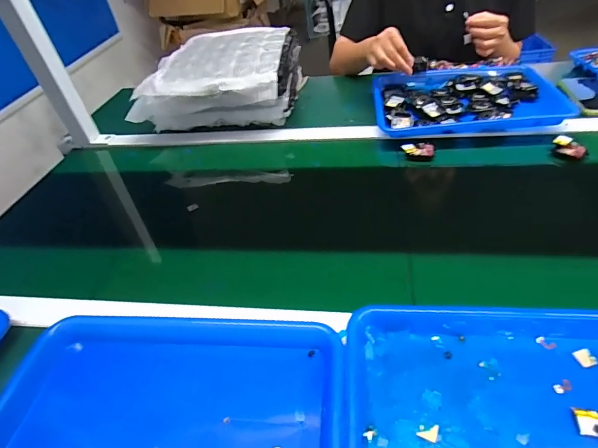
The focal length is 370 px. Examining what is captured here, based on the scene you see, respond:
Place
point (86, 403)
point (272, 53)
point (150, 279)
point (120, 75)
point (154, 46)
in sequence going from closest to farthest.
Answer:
1. point (86, 403)
2. point (272, 53)
3. point (150, 279)
4. point (120, 75)
5. point (154, 46)

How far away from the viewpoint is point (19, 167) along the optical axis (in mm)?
1303

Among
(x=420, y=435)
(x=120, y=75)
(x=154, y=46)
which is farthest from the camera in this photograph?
(x=154, y=46)

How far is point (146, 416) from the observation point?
0.457 m

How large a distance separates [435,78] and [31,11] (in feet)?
2.548

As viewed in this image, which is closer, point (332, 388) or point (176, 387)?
point (332, 388)

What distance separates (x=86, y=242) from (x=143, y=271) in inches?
7.91

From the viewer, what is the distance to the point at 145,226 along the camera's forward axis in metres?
0.972

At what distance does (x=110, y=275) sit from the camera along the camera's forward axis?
93.9 centimetres

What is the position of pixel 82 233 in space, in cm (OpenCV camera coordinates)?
(-48.8, 2.1, 84.2)

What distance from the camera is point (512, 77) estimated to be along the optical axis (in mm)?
769

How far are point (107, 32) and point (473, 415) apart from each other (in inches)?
76.89

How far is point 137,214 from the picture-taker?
3.104 ft

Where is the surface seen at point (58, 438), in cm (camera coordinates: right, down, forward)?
(-25.1, 22.3, 38.8)

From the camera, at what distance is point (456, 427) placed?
1.054 feet

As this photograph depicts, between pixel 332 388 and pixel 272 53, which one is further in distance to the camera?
pixel 272 53

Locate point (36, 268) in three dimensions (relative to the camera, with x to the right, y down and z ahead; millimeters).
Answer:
(-530, 91, 752)

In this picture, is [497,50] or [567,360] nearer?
[567,360]

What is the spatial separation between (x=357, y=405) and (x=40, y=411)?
1.047ft

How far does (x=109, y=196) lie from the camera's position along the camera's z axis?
882 mm

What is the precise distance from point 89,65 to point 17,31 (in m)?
0.970

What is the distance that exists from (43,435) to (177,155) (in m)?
0.568

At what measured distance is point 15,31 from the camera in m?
0.646
